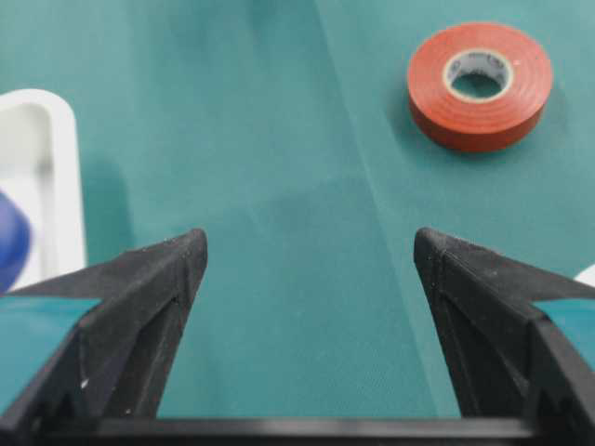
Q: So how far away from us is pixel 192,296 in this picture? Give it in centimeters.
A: The camera is 15.5 cm from pixel 192,296.
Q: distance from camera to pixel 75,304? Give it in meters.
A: 0.104 m.
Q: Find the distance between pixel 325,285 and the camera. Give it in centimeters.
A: Close to 29.5 cm.
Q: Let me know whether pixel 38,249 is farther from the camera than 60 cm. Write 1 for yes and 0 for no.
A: 0
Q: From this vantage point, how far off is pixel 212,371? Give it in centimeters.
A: I'd say 28.4 cm.
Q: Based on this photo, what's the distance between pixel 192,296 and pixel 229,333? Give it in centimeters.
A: 14.2 cm
